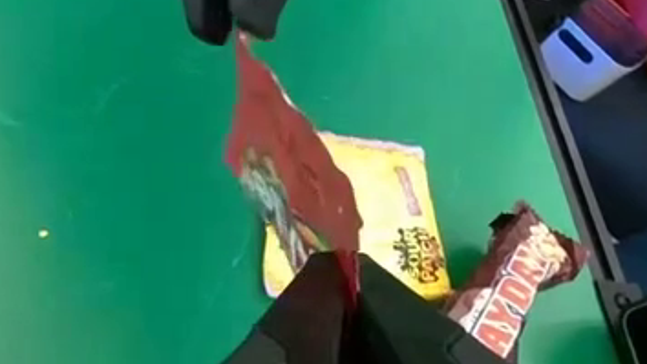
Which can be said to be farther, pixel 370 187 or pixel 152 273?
pixel 370 187

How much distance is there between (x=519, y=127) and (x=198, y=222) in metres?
0.182

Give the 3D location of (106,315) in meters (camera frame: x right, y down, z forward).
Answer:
(-0.071, 0.044, 0.189)

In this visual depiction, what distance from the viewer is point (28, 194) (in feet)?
0.651

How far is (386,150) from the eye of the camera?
26.8 centimetres

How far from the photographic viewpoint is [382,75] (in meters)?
0.298

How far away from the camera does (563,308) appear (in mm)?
264

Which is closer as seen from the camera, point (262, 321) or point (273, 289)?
point (262, 321)

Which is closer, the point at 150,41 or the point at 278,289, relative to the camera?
the point at 278,289

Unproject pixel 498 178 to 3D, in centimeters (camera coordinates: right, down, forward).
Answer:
(8.2, -0.2, 29.1)

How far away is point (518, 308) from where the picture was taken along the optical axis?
8.58 inches

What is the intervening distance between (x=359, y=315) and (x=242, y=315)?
13.3 cm

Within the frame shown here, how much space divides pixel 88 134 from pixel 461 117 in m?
0.180

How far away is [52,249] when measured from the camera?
0.632 ft

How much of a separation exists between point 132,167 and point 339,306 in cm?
15.9

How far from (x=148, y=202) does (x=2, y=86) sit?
7.3 cm

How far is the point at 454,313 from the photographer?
21.3cm

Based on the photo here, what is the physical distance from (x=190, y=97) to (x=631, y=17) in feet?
2.245

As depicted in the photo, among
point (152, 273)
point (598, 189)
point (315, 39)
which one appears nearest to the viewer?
point (152, 273)

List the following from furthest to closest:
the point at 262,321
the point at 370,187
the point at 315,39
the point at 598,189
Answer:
the point at 598,189, the point at 315,39, the point at 370,187, the point at 262,321

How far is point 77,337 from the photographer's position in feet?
0.597

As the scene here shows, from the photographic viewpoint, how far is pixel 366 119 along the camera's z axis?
0.279 metres

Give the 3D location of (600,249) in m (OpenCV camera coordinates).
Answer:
(0.130, 0.032, 0.292)
